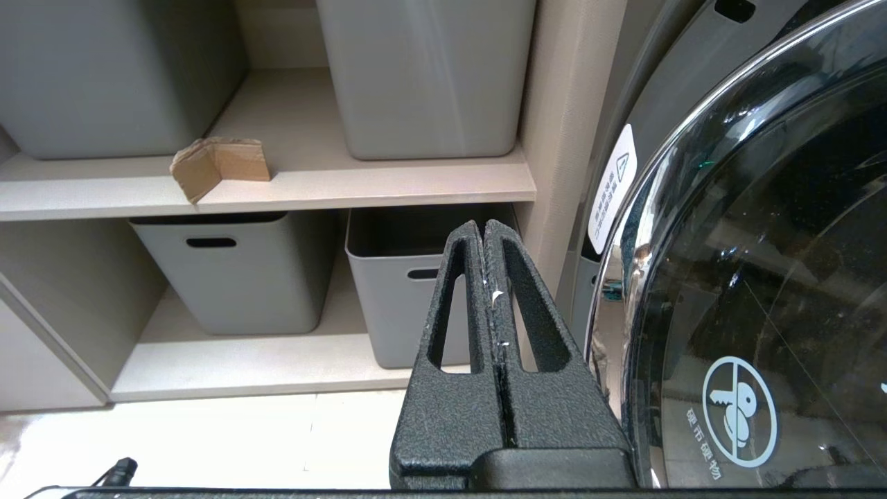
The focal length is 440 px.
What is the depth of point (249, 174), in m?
0.56
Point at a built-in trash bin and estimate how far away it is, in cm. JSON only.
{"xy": [244, 262], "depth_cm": 72.0}
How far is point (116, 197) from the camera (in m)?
0.54
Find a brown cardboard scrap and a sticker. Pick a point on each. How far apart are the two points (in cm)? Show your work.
Brown cardboard scrap: at (220, 158), depth ≈ 54.6 cm
Sticker: at (620, 170), depth ≈ 29.0 cm
Offset across the image ≈ 40.0 cm
Depth offset = 54.6 − 29.0 = 25.6 cm
Straight-line distance = √(offset across the image² + depth offset²) = √(40.0² + 25.6²) = 47.5 cm
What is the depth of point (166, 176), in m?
0.57
